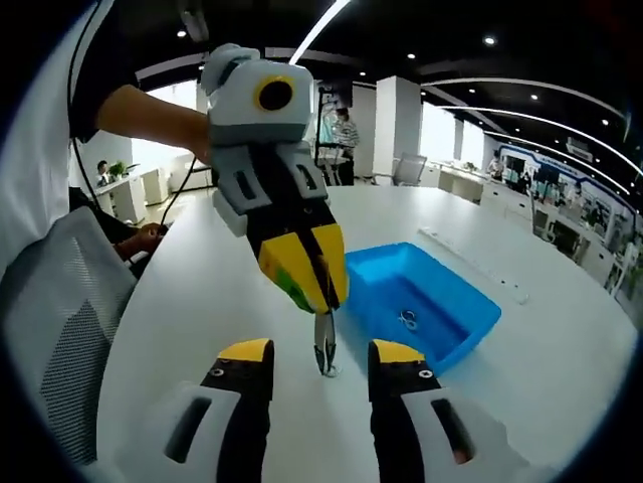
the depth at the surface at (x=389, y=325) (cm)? 16.8 centimeters
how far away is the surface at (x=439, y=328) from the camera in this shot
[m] 0.206 meters
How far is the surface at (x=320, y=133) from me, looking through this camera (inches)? 69.9 inches
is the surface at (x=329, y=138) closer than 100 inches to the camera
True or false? True
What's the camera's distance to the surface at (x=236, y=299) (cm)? 24.2 centimeters
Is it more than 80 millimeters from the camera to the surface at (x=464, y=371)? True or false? True
